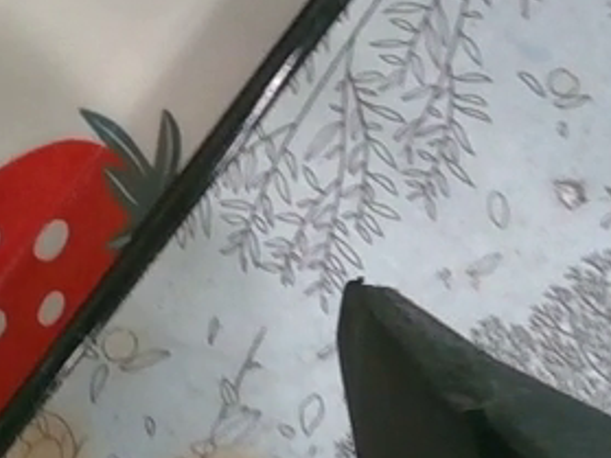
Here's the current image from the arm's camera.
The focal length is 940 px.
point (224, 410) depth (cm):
20.6
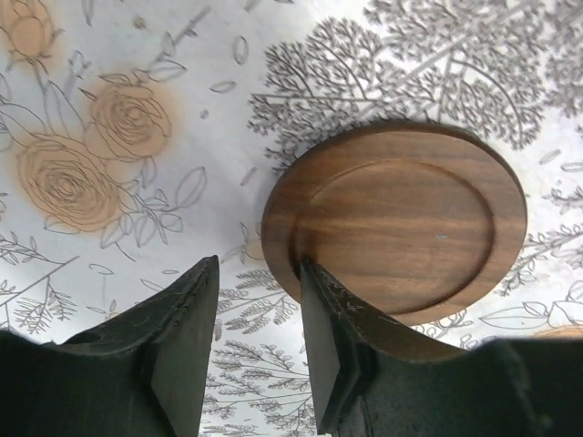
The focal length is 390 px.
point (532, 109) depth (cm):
11.8
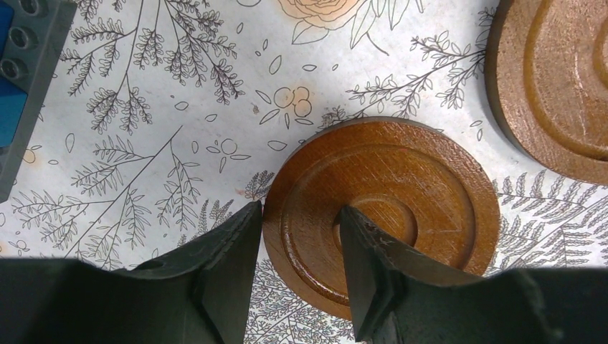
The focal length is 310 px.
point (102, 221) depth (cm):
17.8
